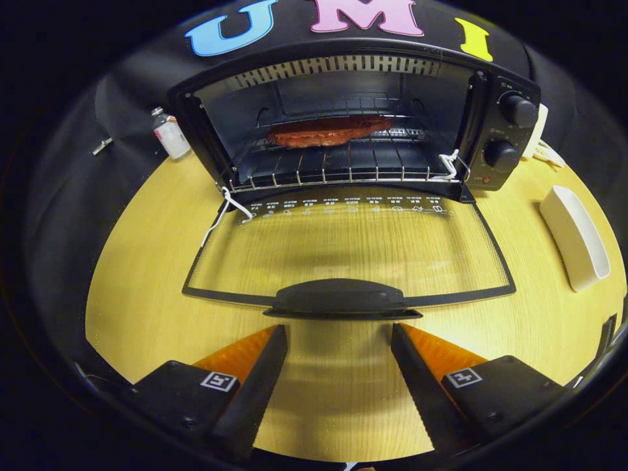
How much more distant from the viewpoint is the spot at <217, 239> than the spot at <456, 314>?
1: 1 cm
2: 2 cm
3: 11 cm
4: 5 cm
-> 3: 11 cm
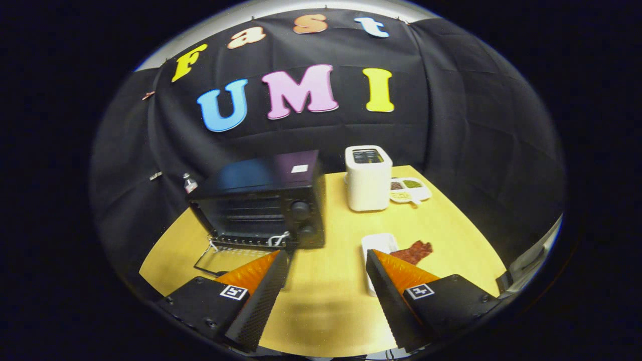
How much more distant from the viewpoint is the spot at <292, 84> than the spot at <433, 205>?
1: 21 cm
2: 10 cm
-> 1: 21 cm
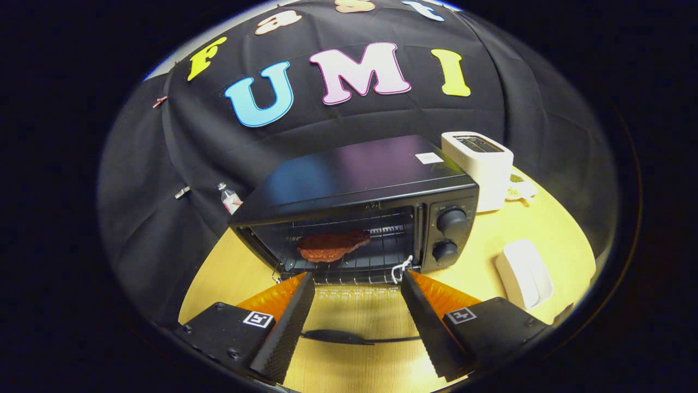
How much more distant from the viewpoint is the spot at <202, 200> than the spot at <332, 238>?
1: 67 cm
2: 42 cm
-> 2: 42 cm
